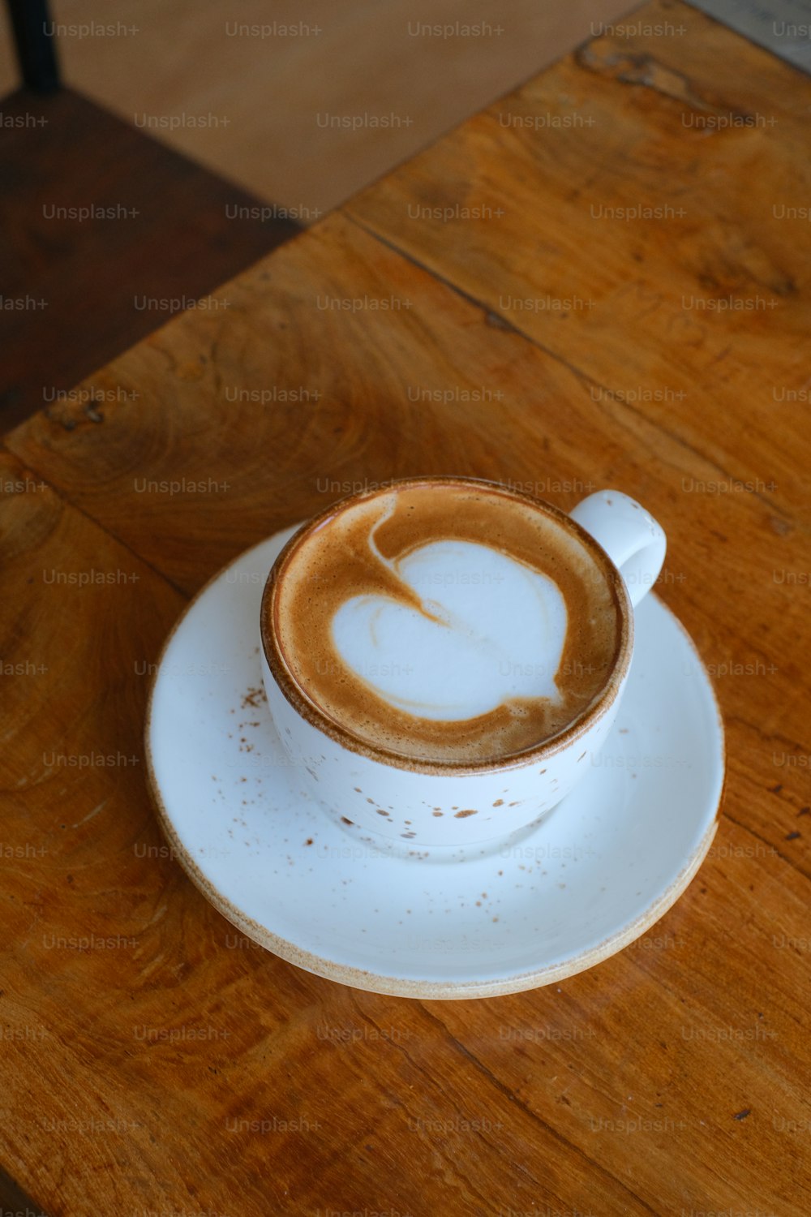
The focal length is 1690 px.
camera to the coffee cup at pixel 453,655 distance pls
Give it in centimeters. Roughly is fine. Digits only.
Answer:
43
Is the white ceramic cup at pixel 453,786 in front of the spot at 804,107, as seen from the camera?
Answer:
Yes
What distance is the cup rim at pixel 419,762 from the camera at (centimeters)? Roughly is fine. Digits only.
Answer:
41
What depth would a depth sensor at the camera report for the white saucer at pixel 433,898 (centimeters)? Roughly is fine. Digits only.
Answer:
45
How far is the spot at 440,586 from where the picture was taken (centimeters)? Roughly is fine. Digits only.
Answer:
44
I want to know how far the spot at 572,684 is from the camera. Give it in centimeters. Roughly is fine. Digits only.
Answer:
43
